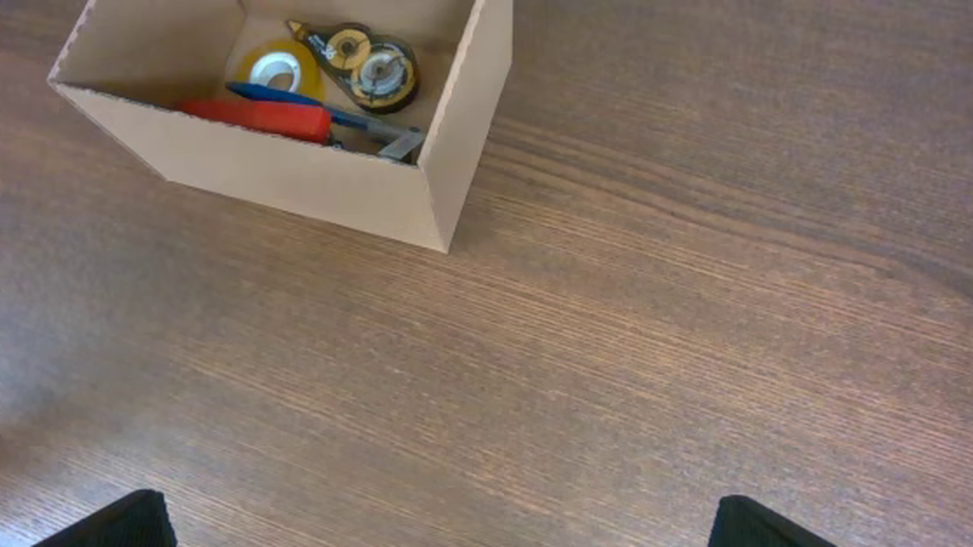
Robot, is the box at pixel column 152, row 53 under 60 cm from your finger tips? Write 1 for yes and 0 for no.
1
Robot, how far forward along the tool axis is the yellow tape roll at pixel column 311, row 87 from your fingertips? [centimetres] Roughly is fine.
Roughly 31 cm
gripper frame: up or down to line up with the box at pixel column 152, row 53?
Up
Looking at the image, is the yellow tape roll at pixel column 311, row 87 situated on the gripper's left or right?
Left
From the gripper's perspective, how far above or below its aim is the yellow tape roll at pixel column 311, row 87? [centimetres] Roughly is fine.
5 cm up
